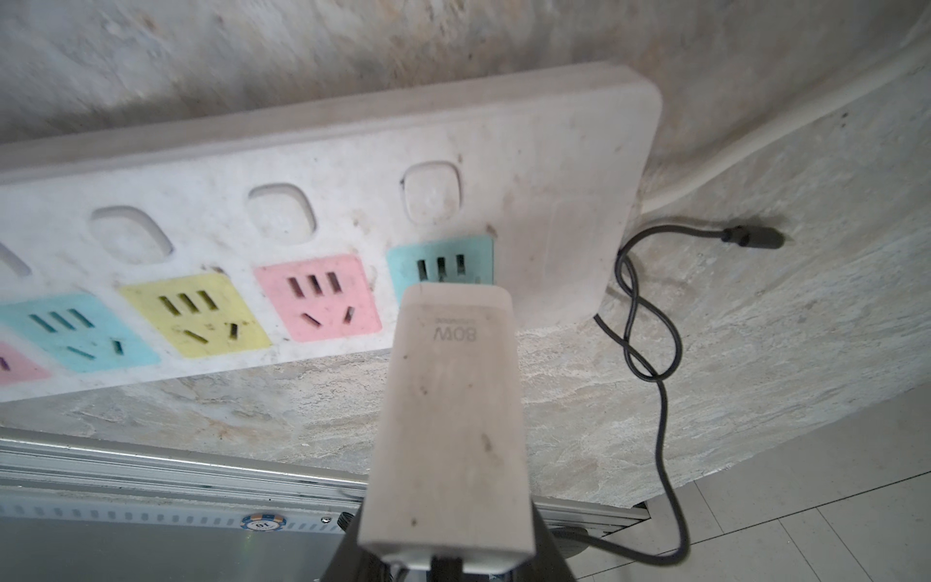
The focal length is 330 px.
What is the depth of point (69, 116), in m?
0.098
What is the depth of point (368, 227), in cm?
9.8
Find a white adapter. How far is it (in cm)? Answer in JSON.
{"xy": [447, 498], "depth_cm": 6.6}
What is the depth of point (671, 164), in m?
0.127
